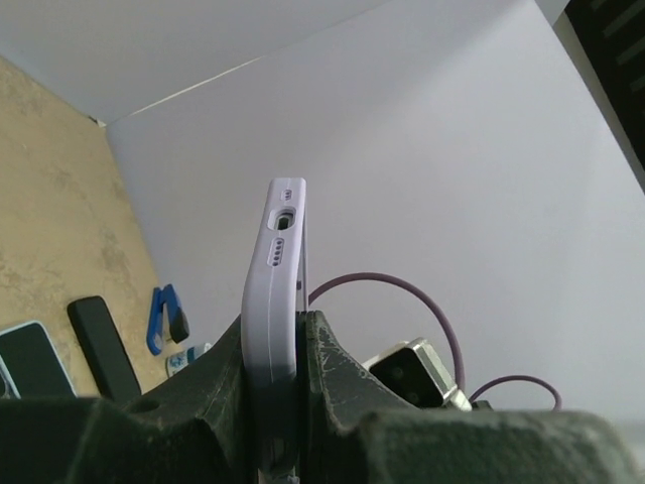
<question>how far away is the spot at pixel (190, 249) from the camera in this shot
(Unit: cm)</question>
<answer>I'd say 86.0 cm.</answer>
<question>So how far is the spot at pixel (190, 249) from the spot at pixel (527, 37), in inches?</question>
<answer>~31.3 in</answer>
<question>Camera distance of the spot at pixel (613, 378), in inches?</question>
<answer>31.6 in from the camera.</answer>
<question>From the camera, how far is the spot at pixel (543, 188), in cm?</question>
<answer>Roughly 84.4 cm from the viewpoint.</answer>
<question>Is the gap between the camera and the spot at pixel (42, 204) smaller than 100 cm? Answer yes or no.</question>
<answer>yes</answer>
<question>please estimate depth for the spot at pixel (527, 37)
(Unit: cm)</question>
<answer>I'd say 87.7 cm.</answer>
